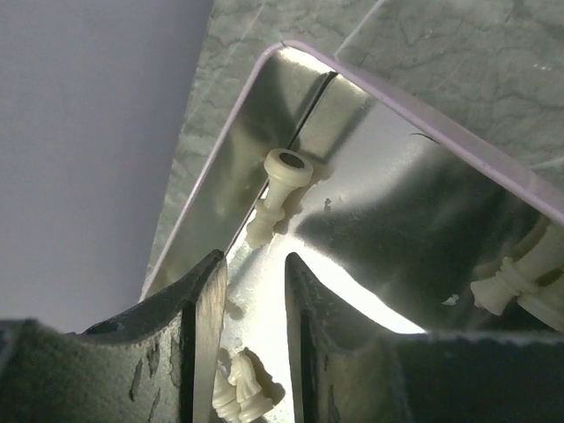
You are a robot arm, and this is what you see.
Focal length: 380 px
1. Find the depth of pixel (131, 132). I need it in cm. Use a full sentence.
In camera coordinates, pixel (131, 132) has a depth of 20.7 centimeters.
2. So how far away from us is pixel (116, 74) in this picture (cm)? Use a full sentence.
Seen from the camera, pixel (116, 74) lies at a depth of 18.4 centimeters.
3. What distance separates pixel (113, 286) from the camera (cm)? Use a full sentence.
The distance between the lens and pixel (113, 286) is 25.0 centimeters.
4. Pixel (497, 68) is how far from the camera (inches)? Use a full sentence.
The range from the camera to pixel (497, 68) is 4.8 inches.
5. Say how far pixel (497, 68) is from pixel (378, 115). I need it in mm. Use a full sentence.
The distance from pixel (497, 68) to pixel (378, 115) is 40 millimeters.
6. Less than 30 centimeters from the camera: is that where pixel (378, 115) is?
Yep
